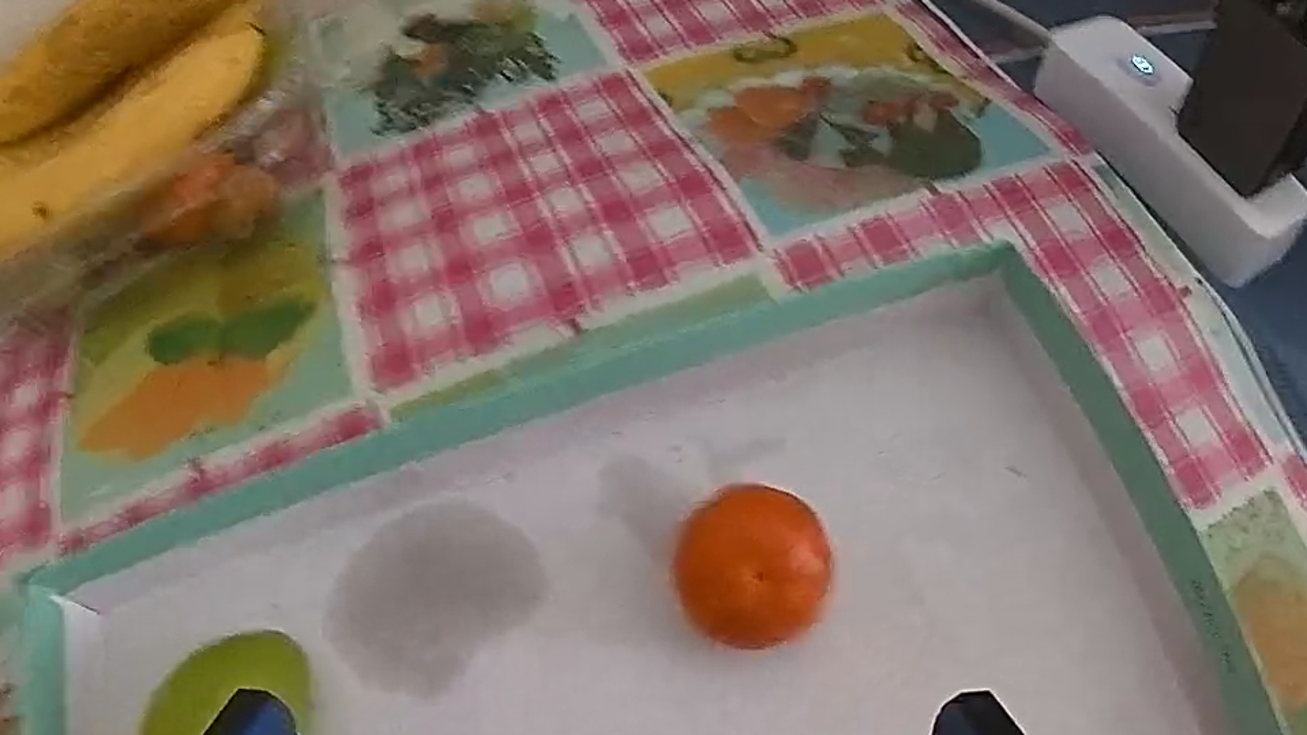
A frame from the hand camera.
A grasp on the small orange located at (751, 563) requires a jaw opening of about 33 mm.
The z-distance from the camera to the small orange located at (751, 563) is 168 mm.
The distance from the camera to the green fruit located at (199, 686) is 169 mm.
